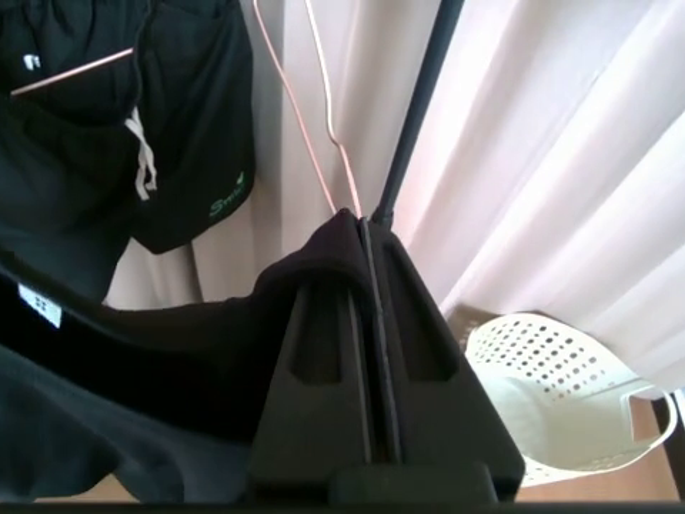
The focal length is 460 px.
(1) Quick one: depth of pixel (360, 56)? Round it.
Solution: around 70cm
(2) How far is pixel (601, 459) from pixel (278, 56)? Round it.
Solution: around 115cm
(3) depth of pixel (278, 56)
Round it.
Solution: around 65cm
(4) What's the camera depth reading for pixel (601, 459)? Round it.
Solution: around 113cm
